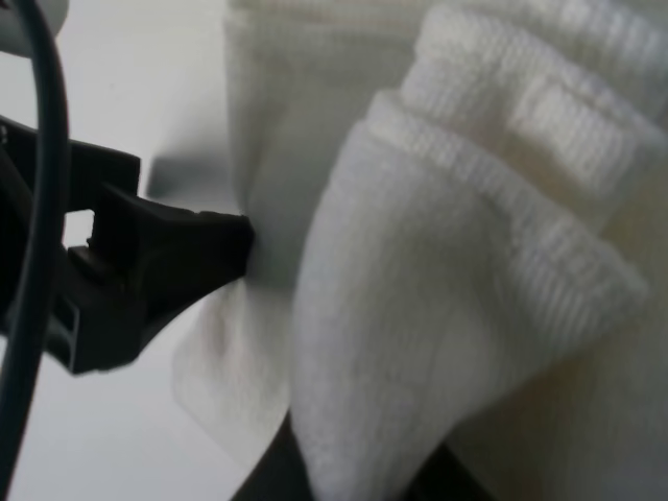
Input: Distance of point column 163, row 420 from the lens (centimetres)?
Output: 29.6
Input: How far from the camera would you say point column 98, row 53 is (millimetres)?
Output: 303
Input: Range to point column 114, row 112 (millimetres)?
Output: 300
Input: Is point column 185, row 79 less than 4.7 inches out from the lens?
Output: No.
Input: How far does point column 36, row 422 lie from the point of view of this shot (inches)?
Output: 14.8
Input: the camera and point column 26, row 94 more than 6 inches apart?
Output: Yes.
